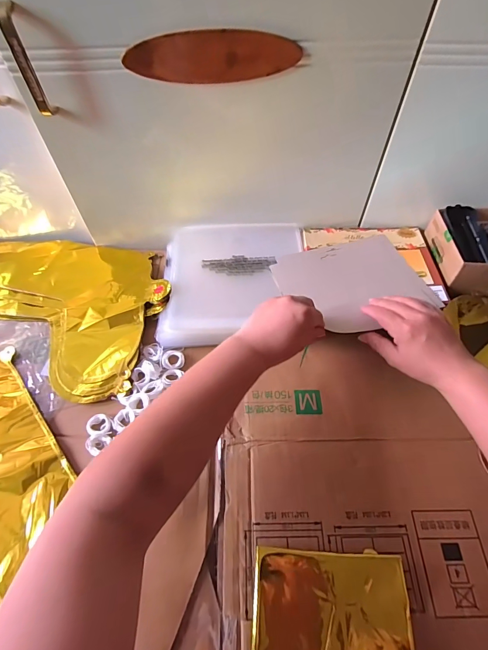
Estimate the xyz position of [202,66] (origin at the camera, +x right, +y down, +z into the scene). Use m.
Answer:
(-0.047, -0.293, 0.392)

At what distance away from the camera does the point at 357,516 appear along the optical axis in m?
0.381

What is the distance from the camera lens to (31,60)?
0.376 m

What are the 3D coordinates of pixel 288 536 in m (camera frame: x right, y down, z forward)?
(0.048, 0.227, 0.371)

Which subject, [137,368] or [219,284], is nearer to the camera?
[137,368]

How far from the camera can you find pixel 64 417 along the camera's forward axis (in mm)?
447

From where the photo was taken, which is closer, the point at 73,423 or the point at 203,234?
the point at 73,423

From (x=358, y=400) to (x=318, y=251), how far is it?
248mm

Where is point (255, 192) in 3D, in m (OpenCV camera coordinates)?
(0.023, -0.270, 0.704)

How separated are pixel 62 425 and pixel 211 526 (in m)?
0.224

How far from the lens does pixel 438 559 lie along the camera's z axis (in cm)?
36.1

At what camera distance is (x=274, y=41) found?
0.376 metres

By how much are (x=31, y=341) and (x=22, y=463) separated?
0.589ft

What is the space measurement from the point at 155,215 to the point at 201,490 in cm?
47.6

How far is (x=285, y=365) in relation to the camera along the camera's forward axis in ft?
1.580

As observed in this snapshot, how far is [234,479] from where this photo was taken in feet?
1.314

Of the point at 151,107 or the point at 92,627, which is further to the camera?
the point at 151,107

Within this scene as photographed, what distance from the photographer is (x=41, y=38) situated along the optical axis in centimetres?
36.8

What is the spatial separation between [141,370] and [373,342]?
1.005ft

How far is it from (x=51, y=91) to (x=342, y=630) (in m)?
0.647

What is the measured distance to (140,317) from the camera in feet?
1.669

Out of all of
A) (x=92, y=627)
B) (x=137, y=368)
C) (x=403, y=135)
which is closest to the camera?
(x=92, y=627)

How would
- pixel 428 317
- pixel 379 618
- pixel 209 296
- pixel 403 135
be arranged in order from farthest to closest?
pixel 403 135 > pixel 209 296 > pixel 428 317 > pixel 379 618
